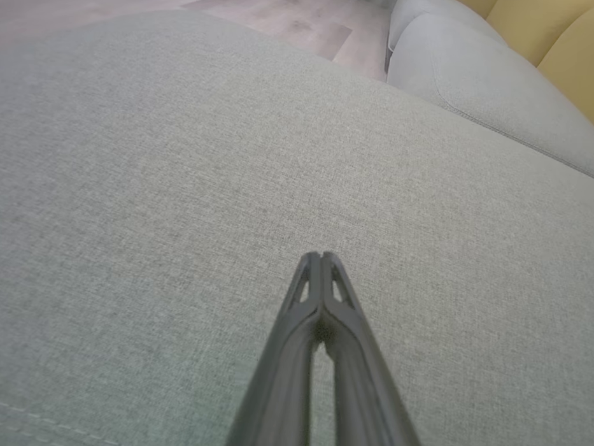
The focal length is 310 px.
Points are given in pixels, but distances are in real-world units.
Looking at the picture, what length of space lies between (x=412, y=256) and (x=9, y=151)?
0.242 meters

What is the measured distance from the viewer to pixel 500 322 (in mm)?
178

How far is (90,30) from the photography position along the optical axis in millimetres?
302

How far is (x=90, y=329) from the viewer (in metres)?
0.134

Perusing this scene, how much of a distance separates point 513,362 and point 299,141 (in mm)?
202

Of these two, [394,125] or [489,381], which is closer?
[489,381]

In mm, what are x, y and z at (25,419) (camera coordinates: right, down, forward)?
(-99, 72, 111)

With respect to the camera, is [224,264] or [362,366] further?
[224,264]

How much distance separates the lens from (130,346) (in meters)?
0.133

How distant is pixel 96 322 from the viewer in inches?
5.33

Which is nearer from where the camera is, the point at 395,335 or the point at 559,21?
the point at 395,335

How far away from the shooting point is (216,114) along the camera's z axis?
24.0cm

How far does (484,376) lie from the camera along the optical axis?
15.6 cm

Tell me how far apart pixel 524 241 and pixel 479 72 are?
639 mm

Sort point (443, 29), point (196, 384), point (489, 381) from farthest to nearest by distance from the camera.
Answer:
point (443, 29) → point (489, 381) → point (196, 384)

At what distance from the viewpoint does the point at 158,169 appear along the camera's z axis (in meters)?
0.192

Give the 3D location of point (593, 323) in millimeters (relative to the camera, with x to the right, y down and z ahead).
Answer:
(207, 70, 193)

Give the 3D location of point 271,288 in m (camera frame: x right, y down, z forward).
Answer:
(-0.013, 0.034, 0.160)

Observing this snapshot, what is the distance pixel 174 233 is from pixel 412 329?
0.451 ft

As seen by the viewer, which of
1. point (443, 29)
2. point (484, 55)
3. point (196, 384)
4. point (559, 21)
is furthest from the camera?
point (559, 21)

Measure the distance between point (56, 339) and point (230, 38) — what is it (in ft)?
1.144

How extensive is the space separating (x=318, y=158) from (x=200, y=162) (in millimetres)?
84

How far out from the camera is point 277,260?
171 millimetres
